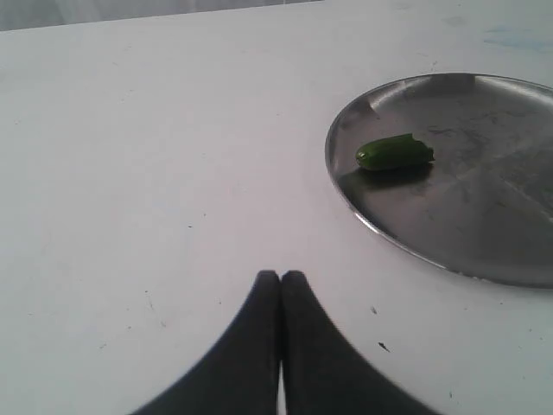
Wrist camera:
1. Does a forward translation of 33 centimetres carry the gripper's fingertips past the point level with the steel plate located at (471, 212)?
yes
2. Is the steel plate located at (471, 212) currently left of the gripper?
no
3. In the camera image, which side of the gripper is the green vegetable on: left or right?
right
